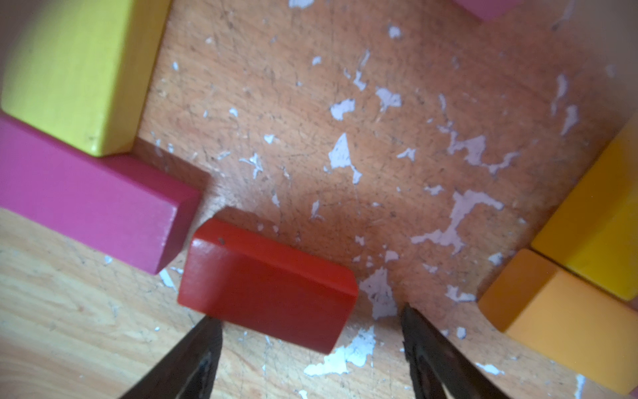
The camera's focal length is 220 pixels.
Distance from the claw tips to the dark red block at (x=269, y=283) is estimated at 3.1 centimeters.
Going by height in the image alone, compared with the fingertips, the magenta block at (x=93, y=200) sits higher.
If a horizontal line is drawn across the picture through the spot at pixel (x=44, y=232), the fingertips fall below it.
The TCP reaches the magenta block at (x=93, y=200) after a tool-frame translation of 7.0 centimeters to the left, 5.5 centimeters up and 0.0 centimeters back.
